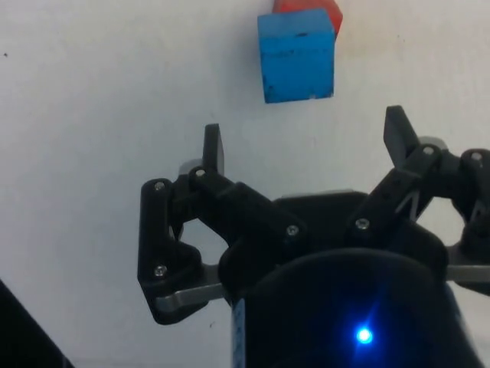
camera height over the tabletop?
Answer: 40.5cm
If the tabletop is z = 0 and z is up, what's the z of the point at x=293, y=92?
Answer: 10.3cm
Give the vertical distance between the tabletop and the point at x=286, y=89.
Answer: 10.3cm
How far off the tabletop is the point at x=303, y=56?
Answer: 10.3cm
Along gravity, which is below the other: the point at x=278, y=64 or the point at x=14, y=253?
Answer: The point at x=14, y=253
